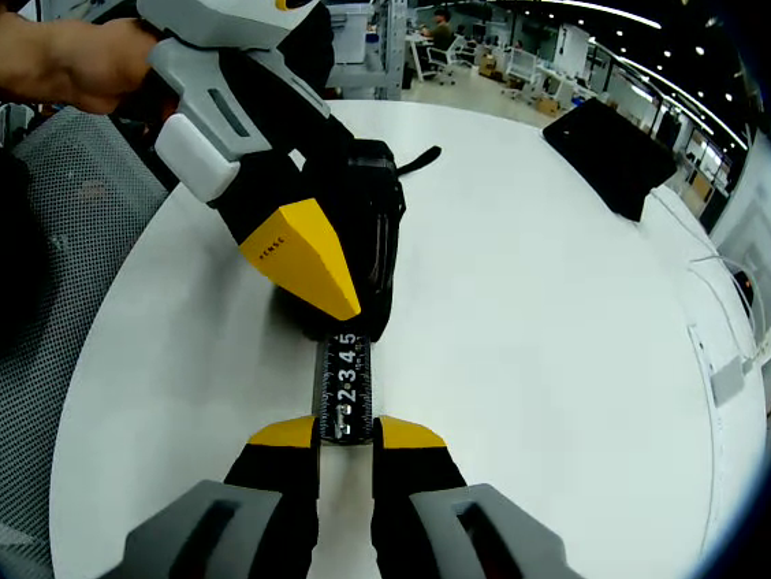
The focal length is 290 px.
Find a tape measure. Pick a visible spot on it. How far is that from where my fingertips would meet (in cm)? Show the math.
Where the fingertips would meet: pixel (355, 407), depth ≈ 12.5 cm
Tape measure: pixel (346, 356), depth ≈ 12.6 cm
Forward = object depth − fingertip depth = 12.6 − 12.5 = 0.1 cm
Right of the fingertips ≈ -0.4 cm
Down from the fingertips ≈ -2.5 cm
Straight-line distance = √(forward² + right² + down²) = √(0.1² + (-0.4)² + (-2.5)²) = 2.5 cm
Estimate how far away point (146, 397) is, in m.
0.13
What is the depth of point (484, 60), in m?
3.45
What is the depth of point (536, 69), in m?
2.80
